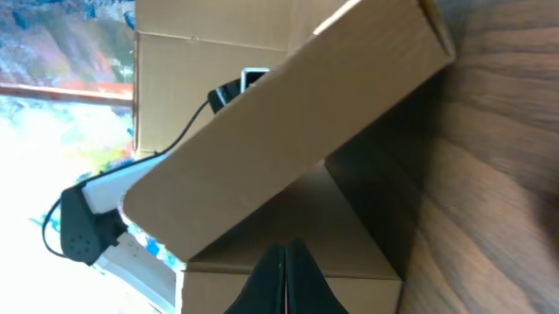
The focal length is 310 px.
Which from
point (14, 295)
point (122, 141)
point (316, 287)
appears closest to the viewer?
point (316, 287)

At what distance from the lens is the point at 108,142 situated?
1.079 metres

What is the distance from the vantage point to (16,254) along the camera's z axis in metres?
1.165

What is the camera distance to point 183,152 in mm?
109

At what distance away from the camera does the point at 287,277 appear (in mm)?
75

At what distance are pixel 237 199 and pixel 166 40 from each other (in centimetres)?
100.2

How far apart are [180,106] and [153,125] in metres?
0.117

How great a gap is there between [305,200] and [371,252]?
71 mm

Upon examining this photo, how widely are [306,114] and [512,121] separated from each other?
0.201 feet

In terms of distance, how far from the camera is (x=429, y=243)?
0.389 feet

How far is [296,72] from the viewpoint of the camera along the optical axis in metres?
0.103

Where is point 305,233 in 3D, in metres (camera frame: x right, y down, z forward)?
(0.014, 0.042, 0.169)

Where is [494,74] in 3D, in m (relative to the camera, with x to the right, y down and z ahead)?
(0.065, -0.025, 0.091)

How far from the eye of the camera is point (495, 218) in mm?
87

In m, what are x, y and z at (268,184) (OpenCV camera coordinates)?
(-0.004, 0.011, 0.118)

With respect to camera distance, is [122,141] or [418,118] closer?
[418,118]

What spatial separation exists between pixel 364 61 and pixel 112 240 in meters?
0.552

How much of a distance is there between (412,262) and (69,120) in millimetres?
1212

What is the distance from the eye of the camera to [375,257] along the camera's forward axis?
0.152 m

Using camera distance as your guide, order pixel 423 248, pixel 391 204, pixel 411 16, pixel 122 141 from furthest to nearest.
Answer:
pixel 122 141
pixel 391 204
pixel 423 248
pixel 411 16

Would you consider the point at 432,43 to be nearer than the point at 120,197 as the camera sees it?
Yes

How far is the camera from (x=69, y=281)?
1.211 meters
